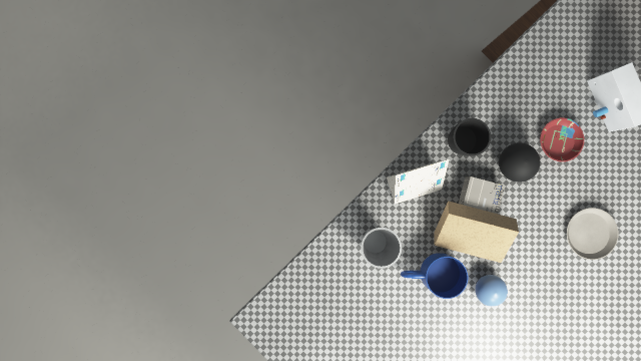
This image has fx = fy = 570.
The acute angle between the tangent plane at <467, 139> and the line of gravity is 90 degrees.
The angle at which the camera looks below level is 89 degrees.
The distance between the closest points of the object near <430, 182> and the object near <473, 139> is 4 cm.
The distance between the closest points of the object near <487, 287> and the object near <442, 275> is 3 cm.
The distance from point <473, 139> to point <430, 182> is 13 cm.
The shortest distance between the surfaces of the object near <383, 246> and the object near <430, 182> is 6 cm.
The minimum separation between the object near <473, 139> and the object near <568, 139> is 11 cm.
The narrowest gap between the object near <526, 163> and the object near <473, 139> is 4 cm.
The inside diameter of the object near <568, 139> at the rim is 8 cm.
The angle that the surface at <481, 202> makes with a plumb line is 90 degrees.
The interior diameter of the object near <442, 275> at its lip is 7 cm.
